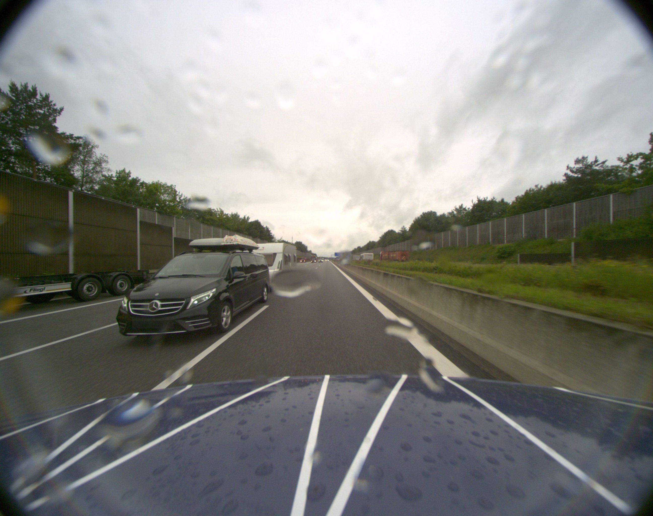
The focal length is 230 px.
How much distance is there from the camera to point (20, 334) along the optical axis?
5.95 m

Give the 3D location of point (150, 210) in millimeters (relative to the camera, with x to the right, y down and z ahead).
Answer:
(-25944, -7337, 33492)

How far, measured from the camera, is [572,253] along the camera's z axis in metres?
21.6

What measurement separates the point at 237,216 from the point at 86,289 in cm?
6396

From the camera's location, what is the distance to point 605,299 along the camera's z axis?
11.2ft

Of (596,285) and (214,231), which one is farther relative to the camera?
(214,231)

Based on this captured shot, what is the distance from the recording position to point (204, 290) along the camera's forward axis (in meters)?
4.58

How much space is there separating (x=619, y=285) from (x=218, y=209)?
221 feet

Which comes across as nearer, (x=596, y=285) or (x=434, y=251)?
(x=596, y=285)

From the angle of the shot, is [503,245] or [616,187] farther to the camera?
[503,245]

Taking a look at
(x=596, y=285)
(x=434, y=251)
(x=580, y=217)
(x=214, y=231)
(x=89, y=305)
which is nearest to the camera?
(x=596, y=285)

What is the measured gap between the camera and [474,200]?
184 ft

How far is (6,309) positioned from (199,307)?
914cm

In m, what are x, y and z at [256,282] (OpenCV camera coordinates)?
(-1.85, 0.56, 5.96)

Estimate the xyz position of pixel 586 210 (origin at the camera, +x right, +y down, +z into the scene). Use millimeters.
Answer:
(33770, -6600, 29931)

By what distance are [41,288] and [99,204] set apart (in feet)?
32.6

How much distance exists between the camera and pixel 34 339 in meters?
5.49

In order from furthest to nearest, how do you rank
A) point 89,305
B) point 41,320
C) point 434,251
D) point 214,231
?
point 434,251
point 214,231
point 89,305
point 41,320

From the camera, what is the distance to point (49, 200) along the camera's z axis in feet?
43.0

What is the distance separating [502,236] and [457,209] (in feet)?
75.1

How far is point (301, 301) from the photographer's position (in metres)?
8.93

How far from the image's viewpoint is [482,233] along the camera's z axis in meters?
50.3

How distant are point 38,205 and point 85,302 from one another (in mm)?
7230
